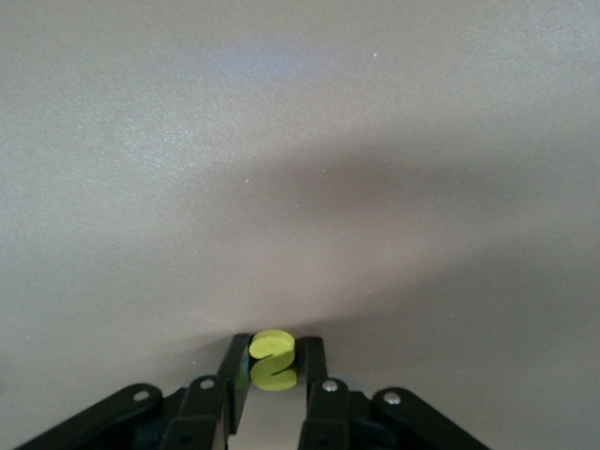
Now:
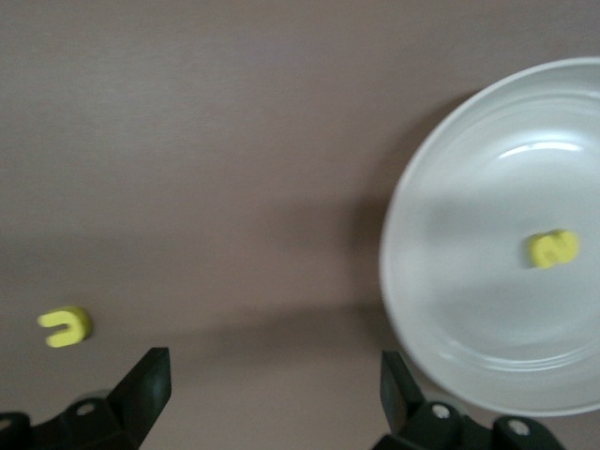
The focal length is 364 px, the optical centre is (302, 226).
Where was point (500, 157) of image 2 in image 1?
out of view
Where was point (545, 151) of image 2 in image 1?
out of view
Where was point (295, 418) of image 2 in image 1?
out of view
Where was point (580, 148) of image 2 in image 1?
out of view
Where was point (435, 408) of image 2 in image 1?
on the gripper
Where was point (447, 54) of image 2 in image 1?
out of view
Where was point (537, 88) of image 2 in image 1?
out of view
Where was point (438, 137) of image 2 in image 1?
out of view
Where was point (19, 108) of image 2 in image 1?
[208, 280]
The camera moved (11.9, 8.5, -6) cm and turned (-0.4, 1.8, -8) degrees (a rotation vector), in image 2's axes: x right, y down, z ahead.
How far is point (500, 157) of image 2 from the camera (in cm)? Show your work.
Same point in image 1: out of view, so can't triangulate
Depth by eye ≈ 20.4 cm
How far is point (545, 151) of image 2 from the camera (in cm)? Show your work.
Same point in image 1: out of view, so can't triangulate
Depth by eye ≈ 20.3 cm
